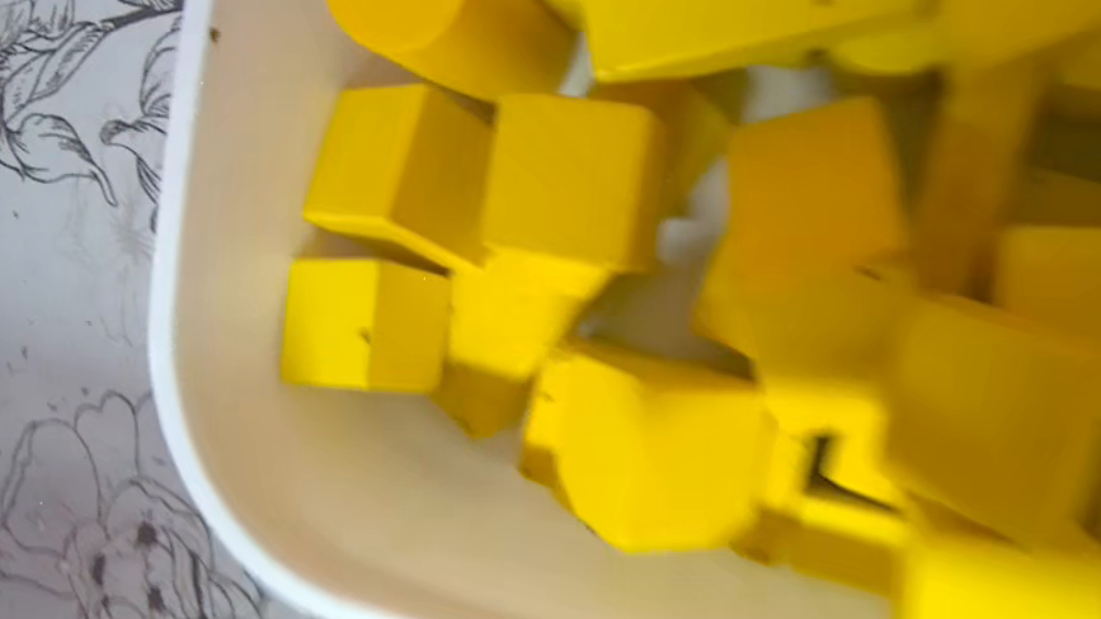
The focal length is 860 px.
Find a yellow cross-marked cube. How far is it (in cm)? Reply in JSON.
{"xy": [366, 311], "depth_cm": 17.7}
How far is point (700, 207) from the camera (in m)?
0.200
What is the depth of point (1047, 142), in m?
0.177
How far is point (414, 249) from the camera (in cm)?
18.8
